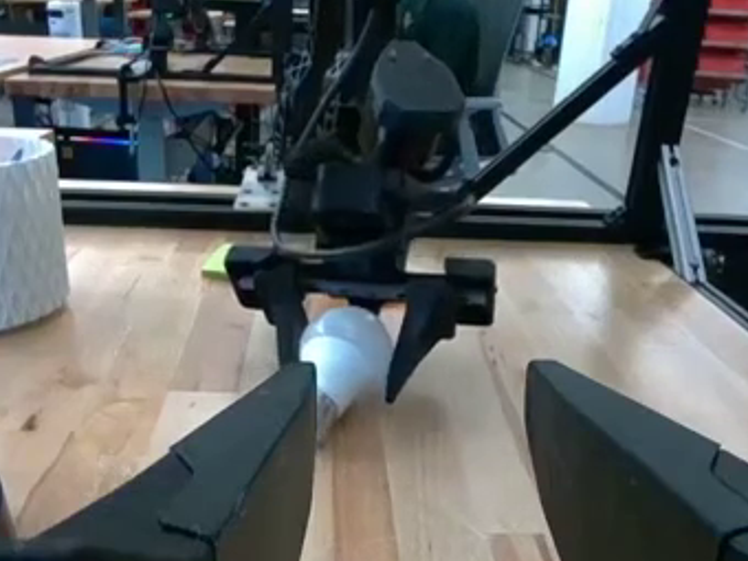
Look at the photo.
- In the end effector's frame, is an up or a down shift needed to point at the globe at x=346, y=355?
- In the gripper frame, the vertical direction toward the globe at x=346, y=355 is down.
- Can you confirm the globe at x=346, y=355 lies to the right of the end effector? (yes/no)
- no
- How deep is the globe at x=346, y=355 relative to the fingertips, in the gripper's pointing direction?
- Measured along the approach axis, the fingertips are short of the globe at x=346, y=355 by 0.281 m.
